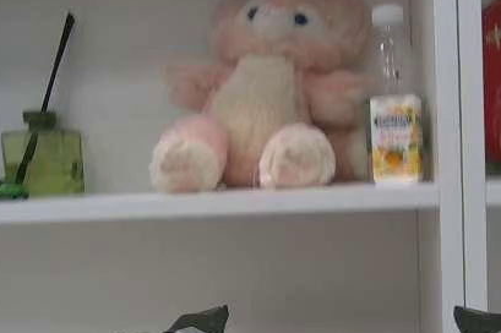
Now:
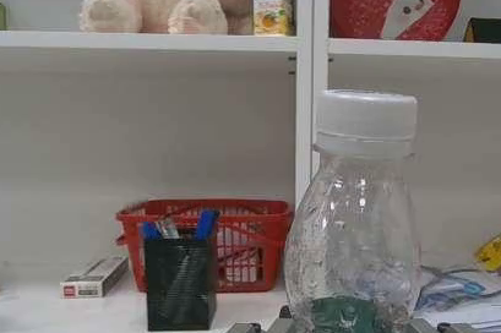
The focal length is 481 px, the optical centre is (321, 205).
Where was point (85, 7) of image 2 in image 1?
[156, 157]
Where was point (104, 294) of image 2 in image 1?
out of view
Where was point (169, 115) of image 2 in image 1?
[263, 245]
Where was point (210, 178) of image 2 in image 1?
[314, 319]
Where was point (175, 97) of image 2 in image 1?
[270, 223]
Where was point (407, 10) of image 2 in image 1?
out of view
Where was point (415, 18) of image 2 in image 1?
out of view
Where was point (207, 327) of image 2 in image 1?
out of view
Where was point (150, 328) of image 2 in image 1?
out of view
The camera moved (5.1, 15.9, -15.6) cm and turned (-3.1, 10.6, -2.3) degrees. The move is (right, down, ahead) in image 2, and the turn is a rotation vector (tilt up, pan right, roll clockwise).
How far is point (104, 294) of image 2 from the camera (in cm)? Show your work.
Same point in image 1: out of view, so can't triangulate
Estimated depth ≈ 63.9 cm
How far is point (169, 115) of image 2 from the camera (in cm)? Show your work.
Same point in image 1: (263, 245)
Lens distortion: small
Without the rotation = (263, 245) rotated by (3.1, -10.6, 2.3) degrees = (169, 216)
Disparity in y = 216 - 115 = 101 px
Pixels from centre = 216 - 205 = 11 px
Depth = (focal length · move down - pixels from centre · move ahead) / disparity = (481 · 15.9 - 11 · (-15.6)) / 101 = (7647.9 - (-171.6)) / 101 = 7819.5 / 101 = 77.4 cm
